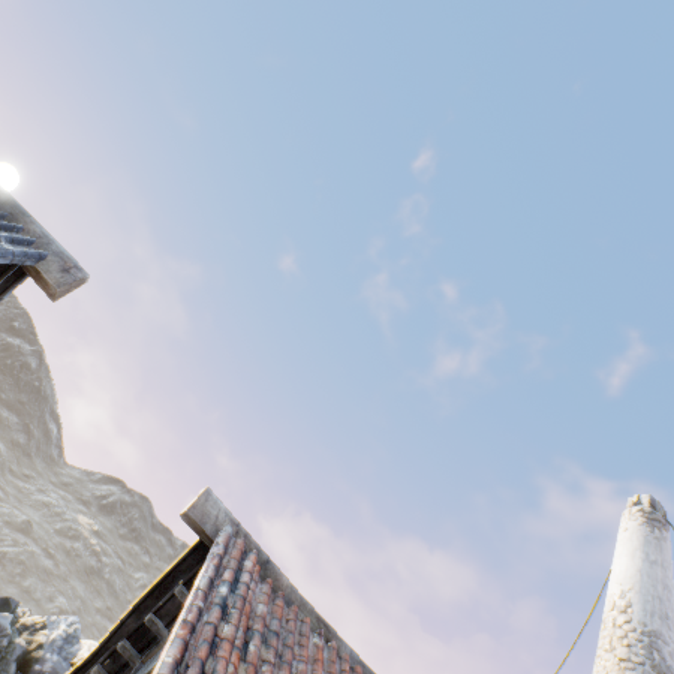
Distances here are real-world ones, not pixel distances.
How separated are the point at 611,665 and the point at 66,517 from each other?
85893 millimetres

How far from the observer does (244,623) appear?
170 inches

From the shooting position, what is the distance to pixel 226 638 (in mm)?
3941

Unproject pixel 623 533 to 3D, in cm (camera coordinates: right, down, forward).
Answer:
(515, 356, 971)

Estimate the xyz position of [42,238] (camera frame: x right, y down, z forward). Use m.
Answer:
(-3.06, -1.02, 4.57)

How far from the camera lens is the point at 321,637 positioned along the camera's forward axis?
17.1 feet

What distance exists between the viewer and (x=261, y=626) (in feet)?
14.8

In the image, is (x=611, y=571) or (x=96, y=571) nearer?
(x=611, y=571)

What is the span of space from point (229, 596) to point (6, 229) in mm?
4046

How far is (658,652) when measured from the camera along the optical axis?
7.89m

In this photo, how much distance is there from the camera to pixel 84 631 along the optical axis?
5668cm

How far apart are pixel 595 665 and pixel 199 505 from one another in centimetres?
687

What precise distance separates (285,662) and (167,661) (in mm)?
1517

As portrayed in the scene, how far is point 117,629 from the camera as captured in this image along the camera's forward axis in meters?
5.15

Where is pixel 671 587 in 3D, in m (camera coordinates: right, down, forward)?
(5.40, 4.08, 8.86)

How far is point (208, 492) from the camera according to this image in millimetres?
5274

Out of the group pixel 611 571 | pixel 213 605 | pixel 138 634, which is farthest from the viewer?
pixel 611 571

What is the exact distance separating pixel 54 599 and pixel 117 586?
24546mm

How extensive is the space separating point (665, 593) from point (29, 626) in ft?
41.7

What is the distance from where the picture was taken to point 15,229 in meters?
4.38

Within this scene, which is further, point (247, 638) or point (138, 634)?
point (138, 634)

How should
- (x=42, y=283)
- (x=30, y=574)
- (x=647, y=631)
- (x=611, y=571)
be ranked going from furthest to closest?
(x=30, y=574) > (x=611, y=571) > (x=647, y=631) > (x=42, y=283)

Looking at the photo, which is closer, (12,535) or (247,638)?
(247,638)
